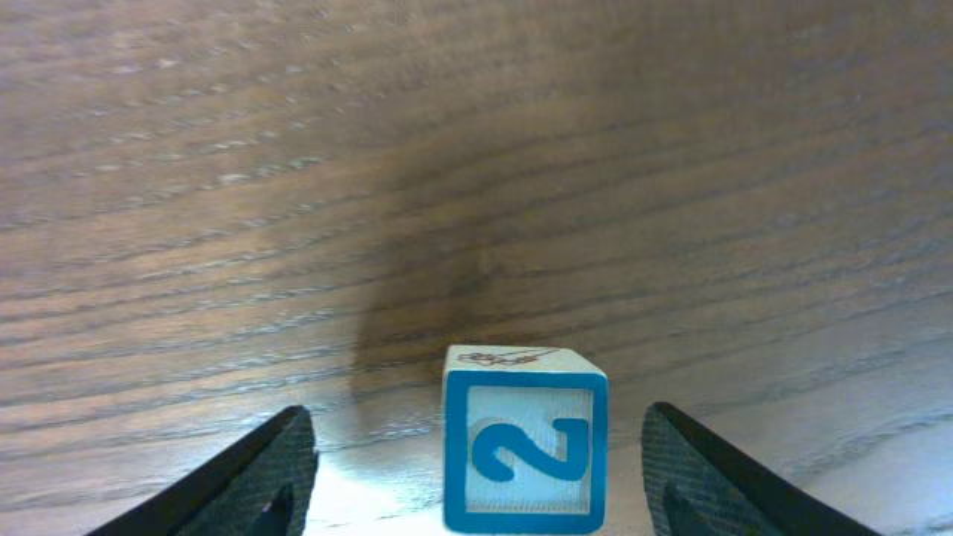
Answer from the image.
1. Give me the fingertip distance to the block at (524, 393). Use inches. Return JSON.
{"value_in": 0.7}
